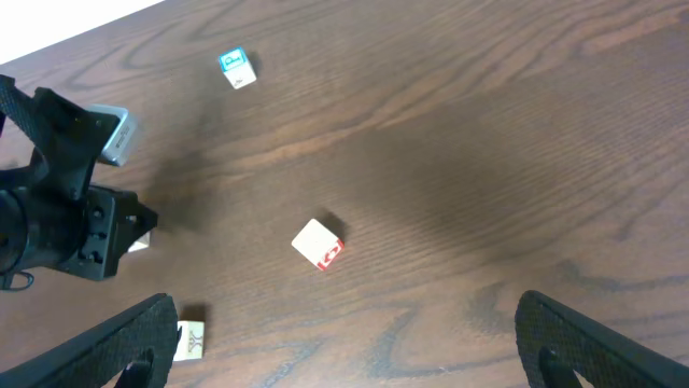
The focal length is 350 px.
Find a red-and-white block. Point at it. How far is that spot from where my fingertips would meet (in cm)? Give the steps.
Where the fingertips would meet: pixel (340, 321), depth ≈ 9.5 cm
Red-and-white block: pixel (317, 243), depth ≈ 30.0 cm
Ahead = object depth − fingertip depth = 30.0 − 9.5 = 20.5 cm
Right of the fingertips ≈ -2.1 cm
Down from the fingertips ≈ 0.8 cm
Distance = √(ahead² + right² + down²) = √(20.5² + (-2.1)² + 0.8²) = 20.6 cm
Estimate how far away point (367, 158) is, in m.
0.355
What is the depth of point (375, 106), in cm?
37.8
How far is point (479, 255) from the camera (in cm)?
29.9
